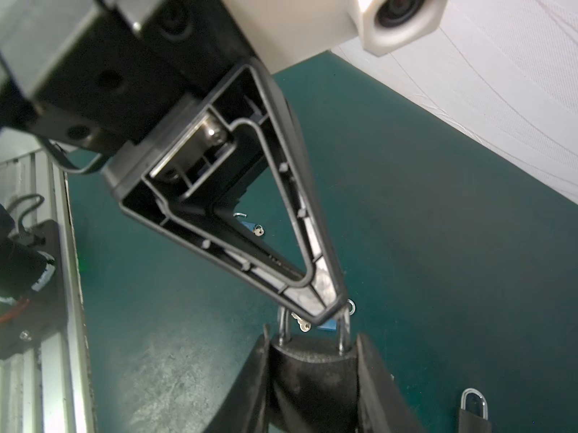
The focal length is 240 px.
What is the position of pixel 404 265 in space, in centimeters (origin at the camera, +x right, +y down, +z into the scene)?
(17.1, 6.8, 34.5)

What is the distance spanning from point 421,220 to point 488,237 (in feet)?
0.333

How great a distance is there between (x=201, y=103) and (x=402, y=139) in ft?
1.659

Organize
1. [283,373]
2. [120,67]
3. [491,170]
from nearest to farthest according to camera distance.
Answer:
[120,67], [283,373], [491,170]

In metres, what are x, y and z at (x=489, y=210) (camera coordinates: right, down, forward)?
(0.337, -0.009, 0.377)

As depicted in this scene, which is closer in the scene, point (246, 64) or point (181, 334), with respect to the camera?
point (246, 64)

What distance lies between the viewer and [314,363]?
0.265 feet

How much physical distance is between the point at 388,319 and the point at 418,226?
15.1 centimetres

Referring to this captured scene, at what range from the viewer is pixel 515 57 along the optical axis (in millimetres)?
358

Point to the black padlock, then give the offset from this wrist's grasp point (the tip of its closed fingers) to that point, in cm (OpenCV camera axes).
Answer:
(310, 369), offset (-0.1, -0.1, -1.4)

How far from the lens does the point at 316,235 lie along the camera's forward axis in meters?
0.079

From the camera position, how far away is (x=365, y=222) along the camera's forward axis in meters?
0.392

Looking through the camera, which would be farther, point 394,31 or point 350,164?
point 350,164

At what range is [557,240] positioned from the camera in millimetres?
336

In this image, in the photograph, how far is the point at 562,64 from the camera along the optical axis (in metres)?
0.314

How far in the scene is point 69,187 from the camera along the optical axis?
1.669ft

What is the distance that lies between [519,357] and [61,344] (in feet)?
1.868

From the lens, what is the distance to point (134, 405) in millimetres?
302
